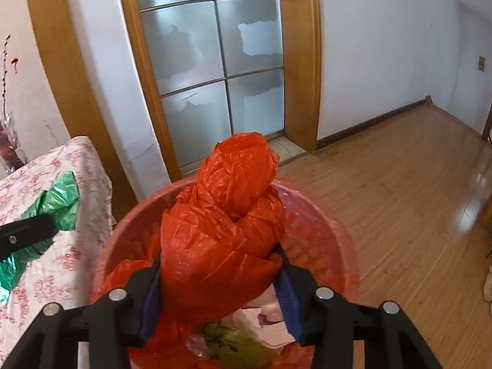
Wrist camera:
1. Edge to edge, how wide is the orange bag at column 222, row 229? (Unit: centimetres)
around 5.7 centimetres
2. What is the distance between the camera and the orange basket? (Unit: centimetres)
around 26.2 centimetres
3. Estimate how far from the lens the orange bag at column 222, row 229 is. (Unit: centimetres)
around 9.5 centimetres
